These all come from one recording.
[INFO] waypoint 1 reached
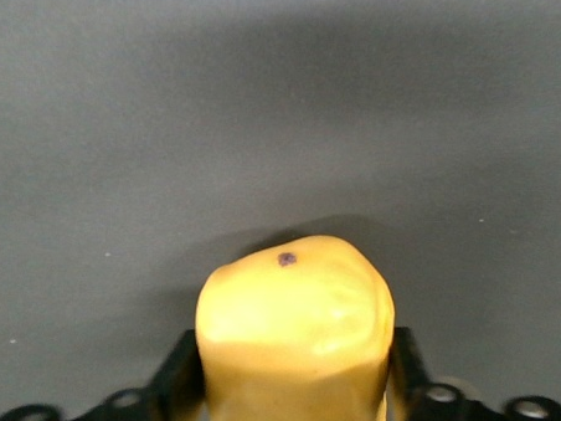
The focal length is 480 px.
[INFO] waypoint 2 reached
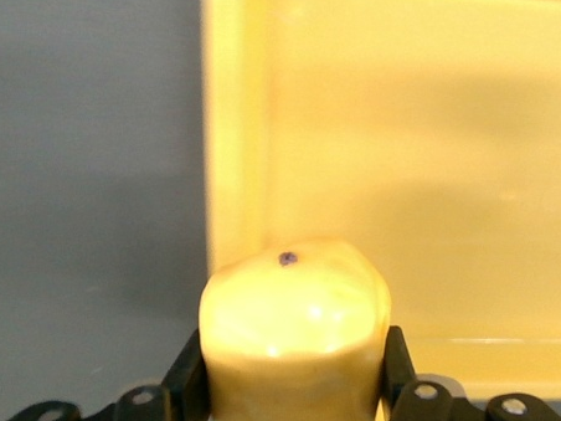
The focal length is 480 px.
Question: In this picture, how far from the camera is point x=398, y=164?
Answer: 10.3 inches

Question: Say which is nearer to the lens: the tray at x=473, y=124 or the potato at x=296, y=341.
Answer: the potato

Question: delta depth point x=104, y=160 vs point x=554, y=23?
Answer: 1.6 inches

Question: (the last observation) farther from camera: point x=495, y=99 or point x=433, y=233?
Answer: point x=433, y=233

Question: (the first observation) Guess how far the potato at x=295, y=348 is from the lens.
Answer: 5.1 inches

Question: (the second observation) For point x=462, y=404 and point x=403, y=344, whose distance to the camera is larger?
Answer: point x=403, y=344

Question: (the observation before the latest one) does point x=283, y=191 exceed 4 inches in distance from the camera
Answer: yes

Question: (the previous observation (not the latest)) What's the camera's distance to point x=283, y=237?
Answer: 6.5 inches

